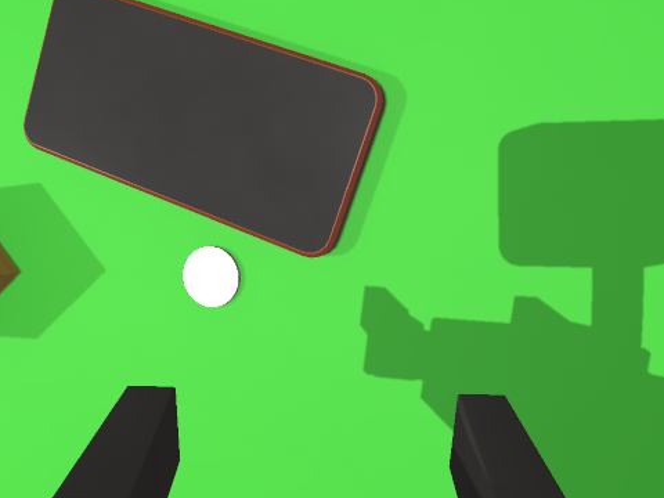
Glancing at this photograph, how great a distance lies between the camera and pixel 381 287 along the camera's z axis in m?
0.236

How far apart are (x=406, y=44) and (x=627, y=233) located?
0.098 m

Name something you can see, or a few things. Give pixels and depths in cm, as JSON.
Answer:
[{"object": "phone", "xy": [204, 116], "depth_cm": 24.2}, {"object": "coin", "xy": [212, 275], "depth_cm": 25.3}]

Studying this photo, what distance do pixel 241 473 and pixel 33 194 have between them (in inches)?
5.78

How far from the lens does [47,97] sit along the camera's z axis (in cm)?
26.0

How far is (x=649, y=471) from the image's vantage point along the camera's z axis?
215 mm

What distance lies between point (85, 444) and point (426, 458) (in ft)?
0.488

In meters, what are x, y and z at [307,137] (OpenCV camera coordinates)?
(-0.009, -0.040, 0.231)

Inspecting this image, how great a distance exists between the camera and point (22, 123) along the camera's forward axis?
274 millimetres

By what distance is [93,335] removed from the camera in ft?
0.896

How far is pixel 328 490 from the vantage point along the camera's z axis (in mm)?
249

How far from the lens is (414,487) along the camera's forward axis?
0.239m

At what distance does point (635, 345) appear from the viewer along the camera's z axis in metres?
0.214

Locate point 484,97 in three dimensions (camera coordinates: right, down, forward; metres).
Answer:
(0.052, -0.052, 0.221)

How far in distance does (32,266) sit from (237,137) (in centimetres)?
11.4
